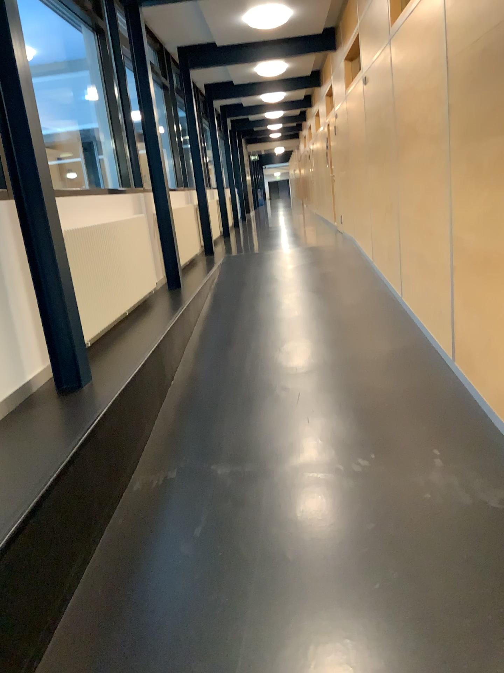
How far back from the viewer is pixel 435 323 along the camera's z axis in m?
4.22

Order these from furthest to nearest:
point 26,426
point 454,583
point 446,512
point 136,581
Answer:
point 26,426 > point 446,512 > point 136,581 > point 454,583

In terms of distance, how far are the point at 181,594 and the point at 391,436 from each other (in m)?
1.52

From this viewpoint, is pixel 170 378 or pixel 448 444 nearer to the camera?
pixel 448 444

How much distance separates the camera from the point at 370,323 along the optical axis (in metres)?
4.93

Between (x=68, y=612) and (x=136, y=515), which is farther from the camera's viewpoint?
(x=136, y=515)

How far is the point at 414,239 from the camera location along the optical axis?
14.8 feet

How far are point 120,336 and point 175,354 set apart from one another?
463 mm

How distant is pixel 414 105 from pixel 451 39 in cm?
93

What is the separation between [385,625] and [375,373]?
226cm

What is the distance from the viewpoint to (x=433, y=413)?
3.35 metres

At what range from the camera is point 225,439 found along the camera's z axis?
334cm

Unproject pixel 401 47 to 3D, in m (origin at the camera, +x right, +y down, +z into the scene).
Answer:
(1.14, -2.13, 4.22)

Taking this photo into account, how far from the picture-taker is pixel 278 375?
162 inches

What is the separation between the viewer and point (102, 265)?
4.22 meters

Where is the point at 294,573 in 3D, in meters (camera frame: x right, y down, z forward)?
(0.17, 0.94, 2.14)

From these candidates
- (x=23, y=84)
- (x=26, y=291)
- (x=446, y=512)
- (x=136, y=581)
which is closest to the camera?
(x=136, y=581)

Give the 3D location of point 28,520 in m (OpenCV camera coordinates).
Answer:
(-0.76, 0.65, 1.90)

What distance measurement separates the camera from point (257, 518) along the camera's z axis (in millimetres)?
2539

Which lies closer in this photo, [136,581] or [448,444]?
[136,581]

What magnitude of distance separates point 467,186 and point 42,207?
7.69ft

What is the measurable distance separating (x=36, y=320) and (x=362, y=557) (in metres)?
2.13

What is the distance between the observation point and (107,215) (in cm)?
471
